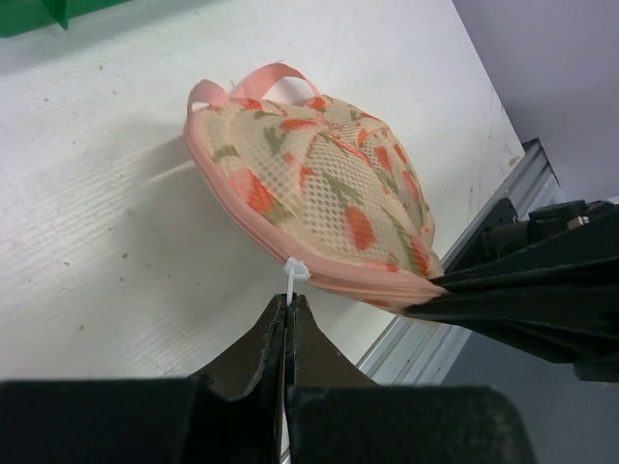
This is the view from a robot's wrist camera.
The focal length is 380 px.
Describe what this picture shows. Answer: Black gripper fingers are at the pink edge of a cream mesh fabric item with an orange and green pattern, which rests on a white surface with part of a green object at the top left.
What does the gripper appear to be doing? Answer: Handling a piece of patterned fabric
Which is nearer to the camera, would you say: point (33,335) or point (181,183)? Answer: point (33,335)
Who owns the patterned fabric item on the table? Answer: I can't tell from the photo who owns it.
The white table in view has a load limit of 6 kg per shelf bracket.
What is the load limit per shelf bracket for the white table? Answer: 6 kg
am i right that the laundry bag at (329,193) is further from camera than point (436,350)
Yes or no? Answer: no
